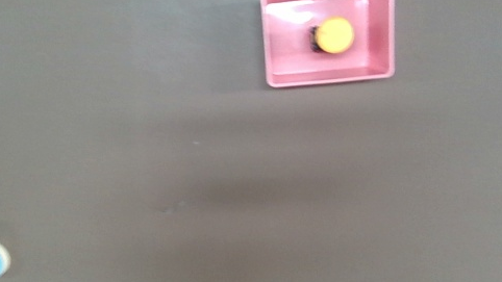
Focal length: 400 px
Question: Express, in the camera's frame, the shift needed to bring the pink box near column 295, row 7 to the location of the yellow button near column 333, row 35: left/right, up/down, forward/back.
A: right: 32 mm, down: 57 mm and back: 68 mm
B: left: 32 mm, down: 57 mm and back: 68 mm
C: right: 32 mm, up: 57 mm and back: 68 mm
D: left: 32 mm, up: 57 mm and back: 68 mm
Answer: A

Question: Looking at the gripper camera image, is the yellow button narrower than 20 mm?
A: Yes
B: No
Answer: B

